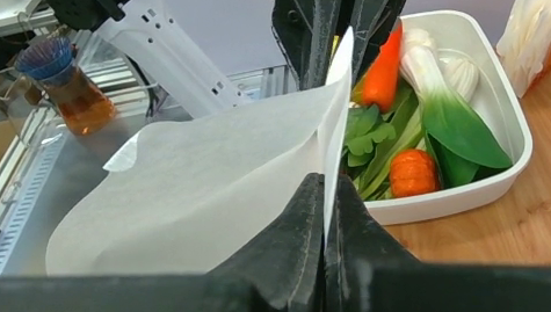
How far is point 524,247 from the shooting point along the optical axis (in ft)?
1.797

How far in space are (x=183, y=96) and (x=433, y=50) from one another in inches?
14.29

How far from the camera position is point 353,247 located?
0.088 metres

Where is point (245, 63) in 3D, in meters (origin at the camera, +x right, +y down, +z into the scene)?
(-0.053, -0.171, 0.918)

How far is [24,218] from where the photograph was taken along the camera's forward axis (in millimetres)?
849

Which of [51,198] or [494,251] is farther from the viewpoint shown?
[51,198]

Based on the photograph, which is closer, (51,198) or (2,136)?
(51,198)

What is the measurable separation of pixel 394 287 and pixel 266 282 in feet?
0.139

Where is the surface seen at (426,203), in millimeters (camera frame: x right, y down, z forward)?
(170, 53, 550)

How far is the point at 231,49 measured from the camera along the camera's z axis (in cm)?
89.6

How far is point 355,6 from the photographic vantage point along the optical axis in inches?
7.66

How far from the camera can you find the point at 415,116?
26.12 inches

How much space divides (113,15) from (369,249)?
461mm

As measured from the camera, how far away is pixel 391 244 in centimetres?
9.0

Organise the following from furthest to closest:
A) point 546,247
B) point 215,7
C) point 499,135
point 215,7 > point 499,135 > point 546,247

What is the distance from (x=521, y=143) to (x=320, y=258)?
1.779 feet

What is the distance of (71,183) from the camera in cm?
87.4

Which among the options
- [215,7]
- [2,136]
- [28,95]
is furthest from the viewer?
[2,136]

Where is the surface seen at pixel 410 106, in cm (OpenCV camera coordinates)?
(18.7, -6.9, 67.4)

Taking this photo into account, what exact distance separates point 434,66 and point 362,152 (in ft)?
0.563

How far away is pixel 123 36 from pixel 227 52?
40.9 cm

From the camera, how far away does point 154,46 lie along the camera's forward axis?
0.516m
